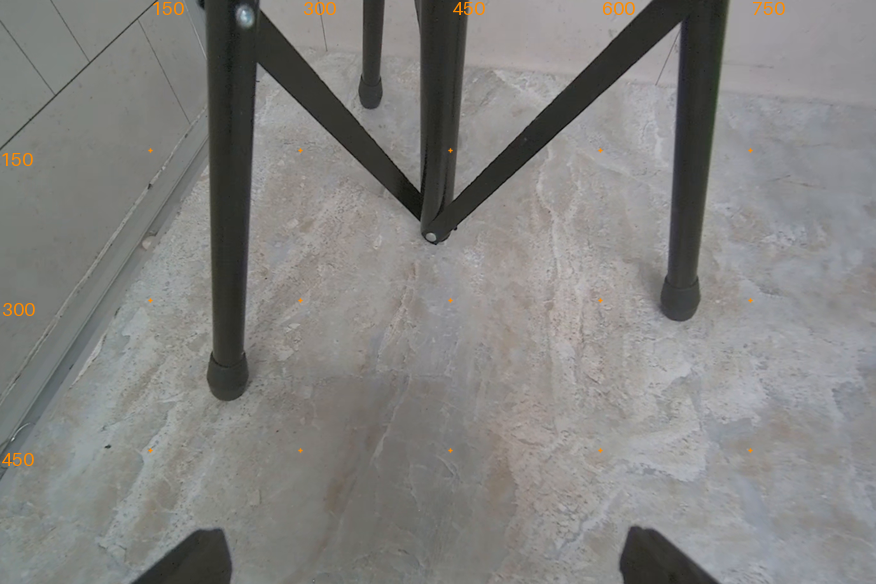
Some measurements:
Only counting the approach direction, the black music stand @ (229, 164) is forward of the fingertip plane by 3.4 in.
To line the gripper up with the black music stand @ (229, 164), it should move 2.7 in left and 2.3 in up.
